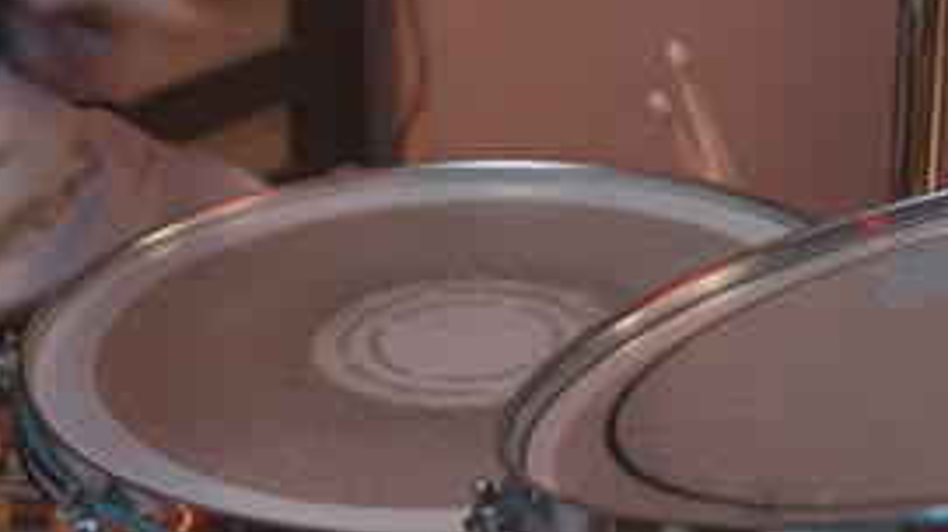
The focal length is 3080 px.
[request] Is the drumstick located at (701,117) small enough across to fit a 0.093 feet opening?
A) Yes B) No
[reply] A)
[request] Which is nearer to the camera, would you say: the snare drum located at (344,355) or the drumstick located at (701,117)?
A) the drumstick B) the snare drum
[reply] B)
